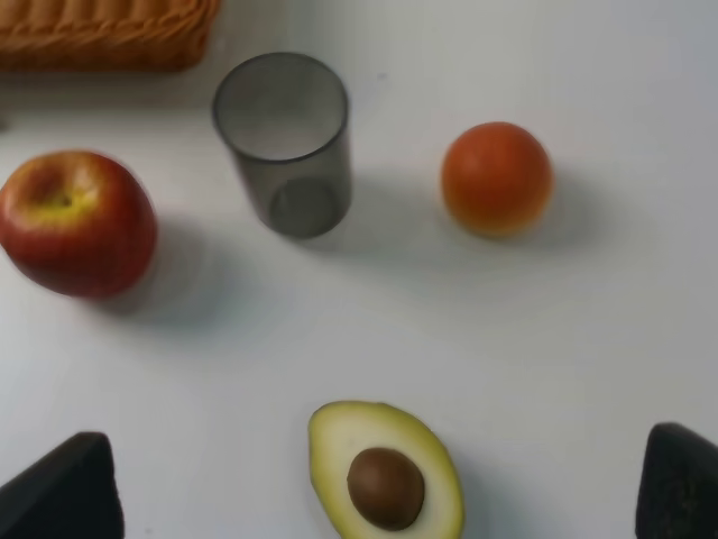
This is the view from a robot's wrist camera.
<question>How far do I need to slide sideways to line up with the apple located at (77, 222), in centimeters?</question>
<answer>Left by 13.6 cm.</answer>
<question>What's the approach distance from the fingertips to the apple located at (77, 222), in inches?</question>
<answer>~9.0 in.</answer>
